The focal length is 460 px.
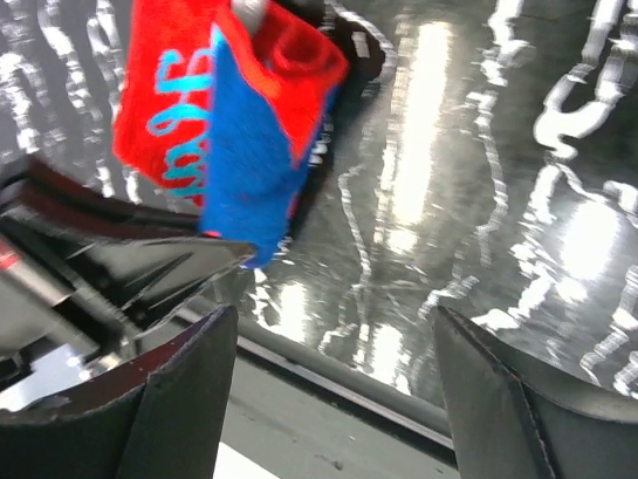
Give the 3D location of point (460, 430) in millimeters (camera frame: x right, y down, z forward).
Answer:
(36, 49, 113)

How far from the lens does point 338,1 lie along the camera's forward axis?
21.9 cm

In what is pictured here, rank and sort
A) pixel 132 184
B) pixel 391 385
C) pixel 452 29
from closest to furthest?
pixel 452 29
pixel 391 385
pixel 132 184

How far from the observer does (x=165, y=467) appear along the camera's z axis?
0.087 m

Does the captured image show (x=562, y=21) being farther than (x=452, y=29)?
No

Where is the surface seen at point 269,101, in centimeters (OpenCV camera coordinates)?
(-2.1, -6.0, 20.3)

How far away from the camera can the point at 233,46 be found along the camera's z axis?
0.643 feet

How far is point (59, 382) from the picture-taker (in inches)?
20.42

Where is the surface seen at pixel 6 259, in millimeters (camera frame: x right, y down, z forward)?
(-137, 9, 205)

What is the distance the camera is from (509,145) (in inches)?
7.89

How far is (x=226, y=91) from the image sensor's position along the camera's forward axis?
209 mm

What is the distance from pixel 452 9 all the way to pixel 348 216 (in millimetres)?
116

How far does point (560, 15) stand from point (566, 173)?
6.2cm

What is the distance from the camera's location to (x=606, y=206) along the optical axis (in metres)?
0.187

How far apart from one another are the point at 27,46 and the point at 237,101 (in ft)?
0.860

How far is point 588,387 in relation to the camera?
7.9 cm

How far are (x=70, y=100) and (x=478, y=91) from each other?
0.313 metres

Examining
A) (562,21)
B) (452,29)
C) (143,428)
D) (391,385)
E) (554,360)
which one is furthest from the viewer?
(391,385)

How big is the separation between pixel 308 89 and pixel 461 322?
12.8cm

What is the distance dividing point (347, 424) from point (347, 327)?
0.285ft

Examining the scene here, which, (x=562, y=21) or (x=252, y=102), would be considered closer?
(x=562, y=21)

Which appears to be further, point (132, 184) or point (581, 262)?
point (132, 184)

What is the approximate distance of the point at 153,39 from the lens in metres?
0.260
